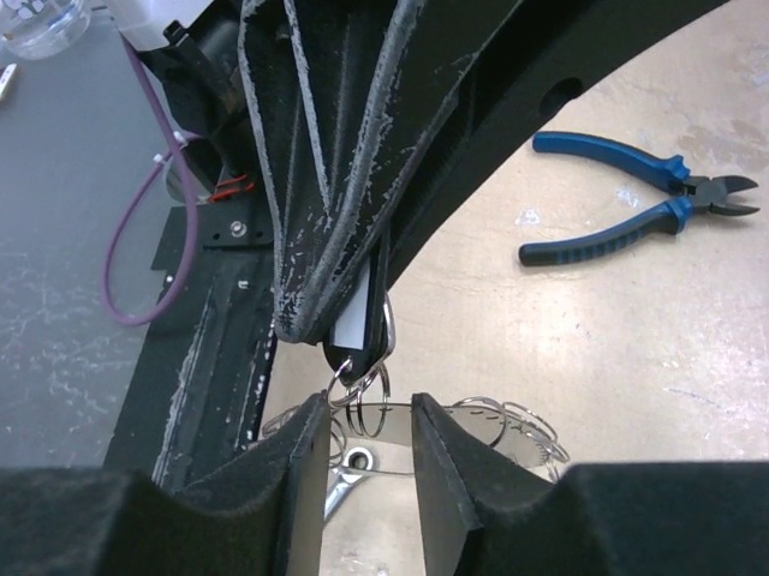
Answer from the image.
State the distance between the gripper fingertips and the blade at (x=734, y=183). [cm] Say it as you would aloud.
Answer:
thirty-one centimetres
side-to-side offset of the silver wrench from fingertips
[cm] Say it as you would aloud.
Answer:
left: one centimetre
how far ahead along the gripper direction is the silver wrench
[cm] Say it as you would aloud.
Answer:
seven centimetres
